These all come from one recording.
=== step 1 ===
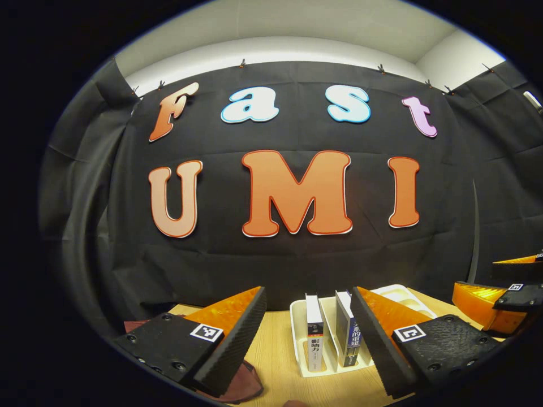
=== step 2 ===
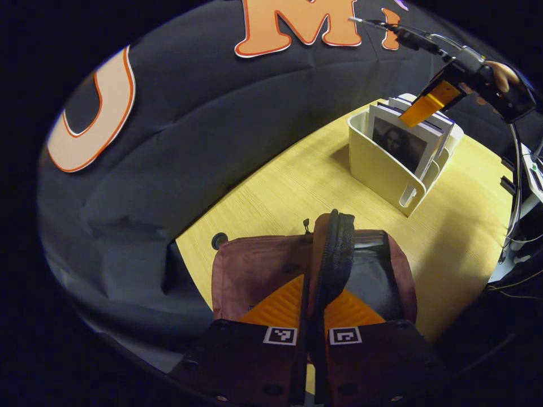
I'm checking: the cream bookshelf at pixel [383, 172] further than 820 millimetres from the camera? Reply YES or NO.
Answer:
NO
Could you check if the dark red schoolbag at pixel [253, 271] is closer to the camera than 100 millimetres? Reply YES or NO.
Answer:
NO
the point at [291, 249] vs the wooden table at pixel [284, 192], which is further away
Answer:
wooden table at pixel [284, 192]
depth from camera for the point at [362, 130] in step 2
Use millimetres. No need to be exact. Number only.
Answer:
383
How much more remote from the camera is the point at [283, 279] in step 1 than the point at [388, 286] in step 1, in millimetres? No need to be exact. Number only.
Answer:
197
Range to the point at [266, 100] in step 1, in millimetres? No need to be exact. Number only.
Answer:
621
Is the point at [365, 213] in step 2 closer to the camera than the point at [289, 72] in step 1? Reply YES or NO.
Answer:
YES
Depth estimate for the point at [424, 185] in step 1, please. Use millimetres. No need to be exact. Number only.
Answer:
569
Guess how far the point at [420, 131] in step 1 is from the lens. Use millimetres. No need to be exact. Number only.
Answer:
562
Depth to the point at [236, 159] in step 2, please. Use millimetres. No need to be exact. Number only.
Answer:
455
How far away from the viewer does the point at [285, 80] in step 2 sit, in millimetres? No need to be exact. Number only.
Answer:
321
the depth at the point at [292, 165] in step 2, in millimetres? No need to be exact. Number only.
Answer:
566
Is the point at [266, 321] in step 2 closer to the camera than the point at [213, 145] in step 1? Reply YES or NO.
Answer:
YES
